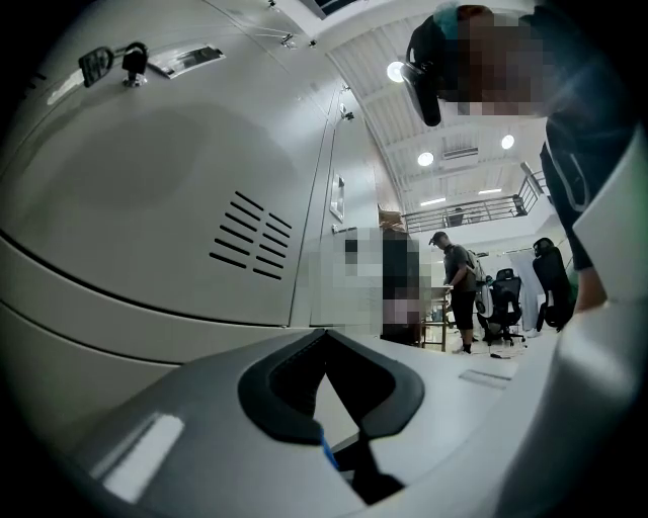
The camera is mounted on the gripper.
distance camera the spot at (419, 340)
It's about 1505 mm away.
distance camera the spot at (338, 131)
It's about 323 mm away.
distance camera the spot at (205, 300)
It's about 82 mm away.
